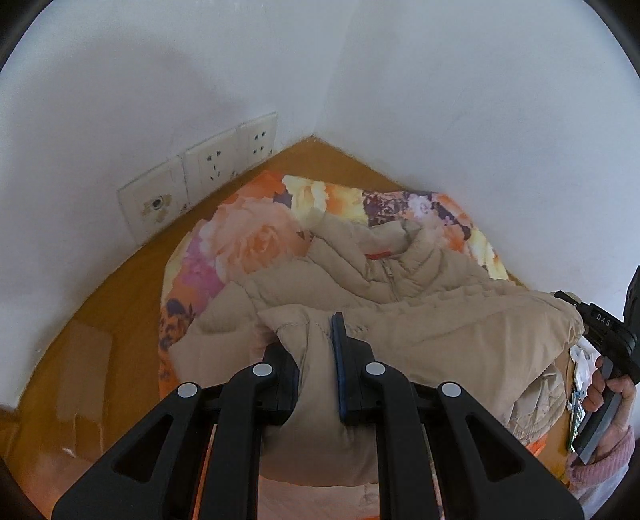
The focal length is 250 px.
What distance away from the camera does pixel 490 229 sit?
1.483 feet

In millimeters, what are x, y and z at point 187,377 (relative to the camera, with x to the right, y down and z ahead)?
(-106, 93, 167)

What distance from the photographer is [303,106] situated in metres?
0.39

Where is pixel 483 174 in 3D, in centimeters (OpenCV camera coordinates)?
(32.6, -17.6, 38.4)

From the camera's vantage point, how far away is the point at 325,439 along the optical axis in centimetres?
7.0

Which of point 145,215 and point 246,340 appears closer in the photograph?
point 246,340

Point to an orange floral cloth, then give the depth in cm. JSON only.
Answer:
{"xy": [248, 236], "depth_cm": 28.1}

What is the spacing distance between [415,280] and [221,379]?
0.24 m

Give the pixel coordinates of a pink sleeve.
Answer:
(603, 464)

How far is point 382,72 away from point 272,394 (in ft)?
1.64

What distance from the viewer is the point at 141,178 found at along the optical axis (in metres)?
0.20

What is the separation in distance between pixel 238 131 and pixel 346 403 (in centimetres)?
34.5

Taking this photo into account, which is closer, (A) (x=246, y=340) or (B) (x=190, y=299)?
(A) (x=246, y=340)

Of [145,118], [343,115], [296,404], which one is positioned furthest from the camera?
[343,115]

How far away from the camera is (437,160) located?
1.380ft

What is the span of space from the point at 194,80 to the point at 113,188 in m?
0.14

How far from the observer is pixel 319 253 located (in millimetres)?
275

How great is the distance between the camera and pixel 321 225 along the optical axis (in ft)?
0.96

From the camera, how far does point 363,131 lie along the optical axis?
45.6 cm
